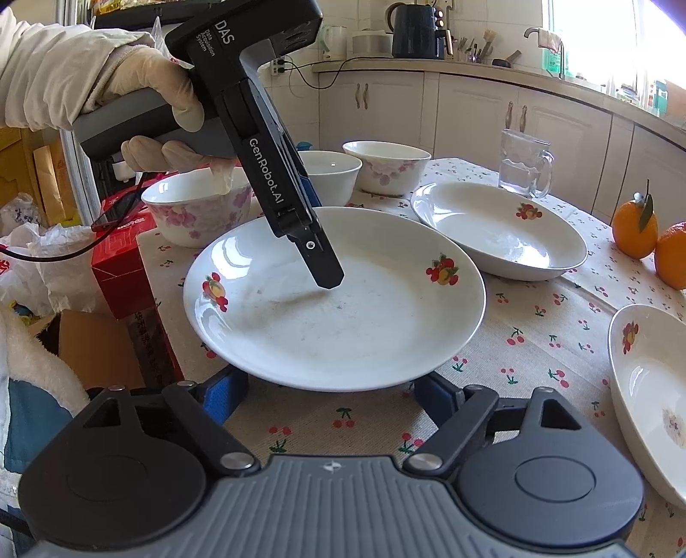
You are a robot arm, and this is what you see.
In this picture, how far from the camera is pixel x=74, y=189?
62.4 centimetres
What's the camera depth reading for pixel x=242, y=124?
13.4 centimetres
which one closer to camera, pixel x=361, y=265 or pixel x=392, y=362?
pixel x=392, y=362
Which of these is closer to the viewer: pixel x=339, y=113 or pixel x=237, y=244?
pixel x=237, y=244
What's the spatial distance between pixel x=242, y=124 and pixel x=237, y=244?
8.0 centimetres
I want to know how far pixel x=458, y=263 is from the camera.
17.9 centimetres
